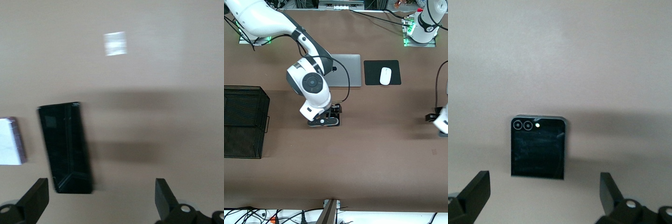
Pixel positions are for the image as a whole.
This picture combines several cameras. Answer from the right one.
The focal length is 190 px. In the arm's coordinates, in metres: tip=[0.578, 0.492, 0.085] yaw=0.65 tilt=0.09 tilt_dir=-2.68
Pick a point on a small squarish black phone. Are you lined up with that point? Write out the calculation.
Small squarish black phone: pixel (538, 147)
Spot straight below the gripper: (555, 149)
Error right in the image ≈ -0.022 m
Error up in the image ≈ 0.001 m
Image right, in the arm's axes = (cos(yaw), sin(yaw)) = (cos(0.65), sin(0.65)) = (0.796, 0.605)
Image up, in the arm's axes = (-sin(yaw), cos(yaw)) = (-0.605, 0.796)
Move = error right × image right + error up × image up = -0.022 × (0.796, 0.605) + 0.001 × (-0.605, 0.796) = (-0.018, -0.013) m
Target = tip + move = (0.578, 0.492) + (-0.018, -0.013) = (0.560, 0.479) m
Length of the move = √((-0.018)² + (-0.013)²) = 0.022 m
Lined up (within 0.02 m)? 0.022 ≥ 0.02, so no
